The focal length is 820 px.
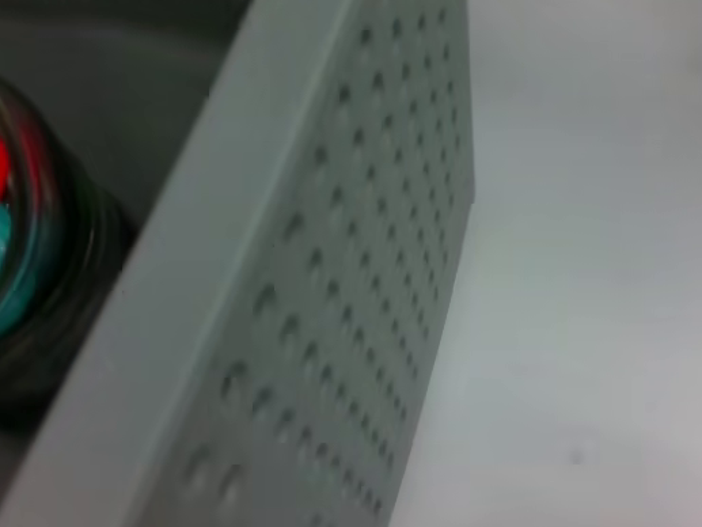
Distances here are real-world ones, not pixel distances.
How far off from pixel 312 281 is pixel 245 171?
0.131ft

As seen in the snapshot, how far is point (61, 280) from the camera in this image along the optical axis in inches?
7.74

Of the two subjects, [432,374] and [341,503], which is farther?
[432,374]

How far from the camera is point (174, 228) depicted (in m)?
0.075

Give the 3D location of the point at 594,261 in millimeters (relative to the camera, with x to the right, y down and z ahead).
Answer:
(68, -1, 231)

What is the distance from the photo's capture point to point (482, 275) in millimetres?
235

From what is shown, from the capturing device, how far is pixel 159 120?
0.901 feet

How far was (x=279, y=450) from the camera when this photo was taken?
11.4 cm

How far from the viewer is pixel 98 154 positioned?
27.4 cm

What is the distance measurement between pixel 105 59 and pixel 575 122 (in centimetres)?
15.9

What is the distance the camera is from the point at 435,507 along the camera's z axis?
8.24 inches

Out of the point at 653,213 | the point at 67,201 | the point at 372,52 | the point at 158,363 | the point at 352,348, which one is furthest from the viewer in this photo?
the point at 653,213

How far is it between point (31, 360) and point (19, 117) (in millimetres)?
57

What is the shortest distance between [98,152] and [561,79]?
0.150m

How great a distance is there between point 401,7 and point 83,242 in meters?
0.111

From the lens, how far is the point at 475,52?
27.0cm

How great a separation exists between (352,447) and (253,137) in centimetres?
9.0

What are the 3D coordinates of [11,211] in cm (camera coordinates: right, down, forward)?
(-7.2, -1.1, 18.0)

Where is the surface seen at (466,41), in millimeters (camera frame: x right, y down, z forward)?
(25, -49, 183)

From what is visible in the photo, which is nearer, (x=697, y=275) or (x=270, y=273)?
(x=270, y=273)

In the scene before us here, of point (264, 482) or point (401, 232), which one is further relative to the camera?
point (401, 232)

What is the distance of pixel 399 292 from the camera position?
0.548ft

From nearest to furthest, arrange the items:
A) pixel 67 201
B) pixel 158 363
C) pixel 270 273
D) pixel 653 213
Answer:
pixel 158 363
pixel 270 273
pixel 67 201
pixel 653 213
